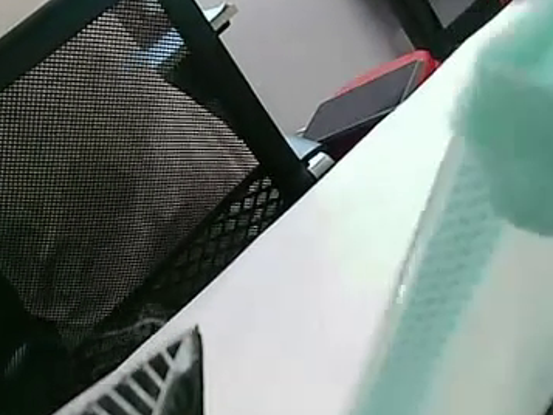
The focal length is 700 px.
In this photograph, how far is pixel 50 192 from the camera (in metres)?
0.729

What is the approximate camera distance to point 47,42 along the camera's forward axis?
64.7 cm

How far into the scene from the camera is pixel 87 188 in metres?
0.744

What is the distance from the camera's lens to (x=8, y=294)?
763 mm

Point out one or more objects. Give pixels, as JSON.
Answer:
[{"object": "mesh chair", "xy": [58, 195]}, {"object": "pouch", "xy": [474, 305]}]

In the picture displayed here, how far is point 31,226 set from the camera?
73.7cm

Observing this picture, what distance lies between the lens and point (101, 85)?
0.713 m

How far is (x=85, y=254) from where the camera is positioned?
772 millimetres

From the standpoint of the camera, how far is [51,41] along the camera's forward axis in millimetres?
650

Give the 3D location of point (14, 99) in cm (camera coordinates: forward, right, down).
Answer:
(67.4, -25.7, -10.6)
